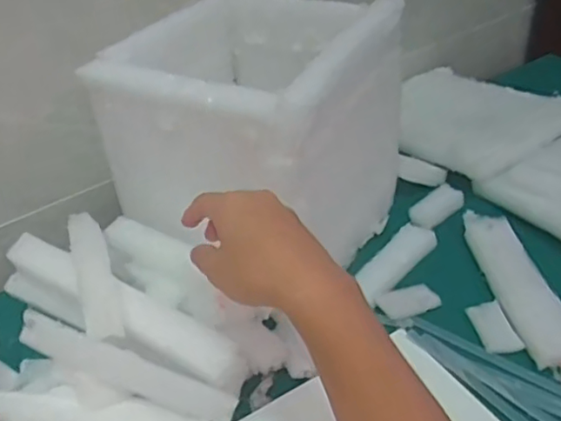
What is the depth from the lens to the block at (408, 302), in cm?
57.7
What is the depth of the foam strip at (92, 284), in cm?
52.6
